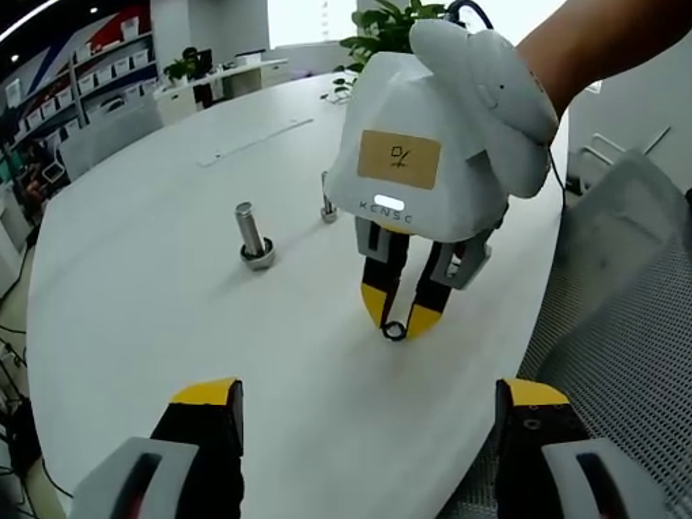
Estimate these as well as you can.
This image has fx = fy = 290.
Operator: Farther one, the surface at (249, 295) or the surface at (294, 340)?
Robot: the surface at (249, 295)
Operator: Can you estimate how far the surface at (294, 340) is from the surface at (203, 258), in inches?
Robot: approx. 6.2 inches
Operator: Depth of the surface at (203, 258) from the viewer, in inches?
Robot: approx. 11.8 inches
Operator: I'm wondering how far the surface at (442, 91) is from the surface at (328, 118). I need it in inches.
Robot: approx. 26.0 inches
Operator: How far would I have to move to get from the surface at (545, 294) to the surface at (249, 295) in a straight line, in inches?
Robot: approx. 12.3 inches
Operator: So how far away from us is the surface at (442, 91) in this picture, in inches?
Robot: approx. 2.7 inches
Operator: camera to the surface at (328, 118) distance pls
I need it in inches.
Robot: approx. 25.6 inches
